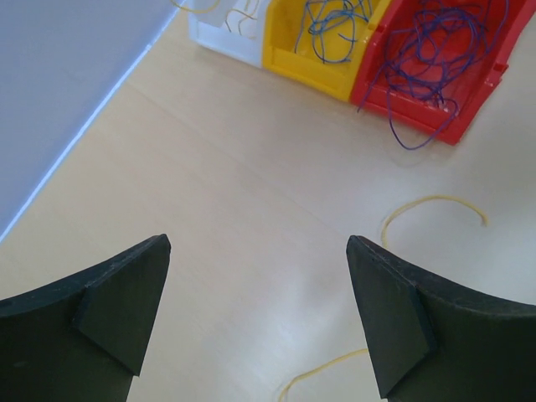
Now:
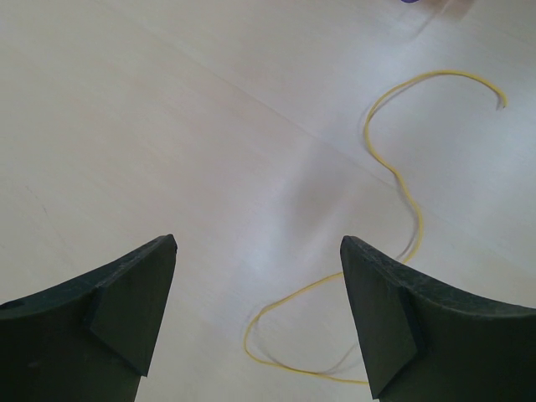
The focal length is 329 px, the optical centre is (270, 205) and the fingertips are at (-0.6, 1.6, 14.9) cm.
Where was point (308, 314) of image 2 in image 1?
[334, 386]
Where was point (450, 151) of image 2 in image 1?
[449, 255]
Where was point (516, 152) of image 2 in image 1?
[499, 260]
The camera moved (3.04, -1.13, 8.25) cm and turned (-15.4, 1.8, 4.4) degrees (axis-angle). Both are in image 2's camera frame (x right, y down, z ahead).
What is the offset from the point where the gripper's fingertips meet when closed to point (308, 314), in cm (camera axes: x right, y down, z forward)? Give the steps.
In image 1: (334, 386)
Lens distortion: small
With the camera's turn undone = (334, 386) rotated by (15.4, -1.8, -4.4) degrees = (327, 279)
Shift in y = 279 − 314 = -35 px
Pixels from centre = 279 − 205 = 74 px
Depth = (focal length × move down − pixels from centre × move ahead) ÷ shift = (329 × (-1.13) − 74 × 8.25) ÷ (-35) = (-371.77 − 610.5) ÷ (-35) = -982.27 ÷ (-35) = 28.1 cm
Right of the camera = (x − centre x) × depth ÷ focal length = (308 − 270) × 28.1 ÷ 329 = 3.2 cm
Down from the camera = (y − centre y) × depth ÷ focal length = (314 − 205) × 28.1 ÷ 329 = 9.3 cm
Offset = (right, down, depth) − fingertips = (3.2, 9.3, 28.1) − (-0.6, 1.6, 14.9) = (3.8, 7.7, 13.2) cm
If I closed now, would that point be between the fingertips? no
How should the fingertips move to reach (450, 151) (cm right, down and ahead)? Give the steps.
In image 1: (449, 255)
Lens distortion: small
With the camera's turn undone = (449, 255) rotated by (15.4, -1.8, -4.4) degrees = (436, 153)
Shift in x = 436 − 450 = -14 px
Pixels from centre = 436 − 270 = 166 px
Depth = (focal length × move right − pixels from centre × move ahead) ÷ shift = (329 × 3.04 − 166 × 8.25) ÷ (-14) = (1000.16 − 1369.5) ÷ (-14) = -369.34 ÷ (-14) = 26.4 cm
Right of the camera ≈ 14.7 cm
Down from the camera ≈ -4.4 cm
Offset = (right, down, depth) − fingertips = (14.7, -4.4, 26.4) − (-0.6, 1.6, 14.9) = (15.3, -6.0, 11.5) cm
If I closed now, would that point be between the fingertips? no
